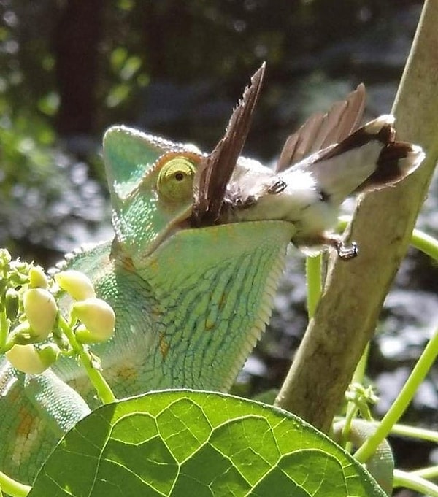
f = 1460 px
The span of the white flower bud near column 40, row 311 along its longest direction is 1.5 centimetres.
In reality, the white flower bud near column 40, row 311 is 0.9 centimetres wide.
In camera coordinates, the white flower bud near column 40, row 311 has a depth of 42.1 centimetres.
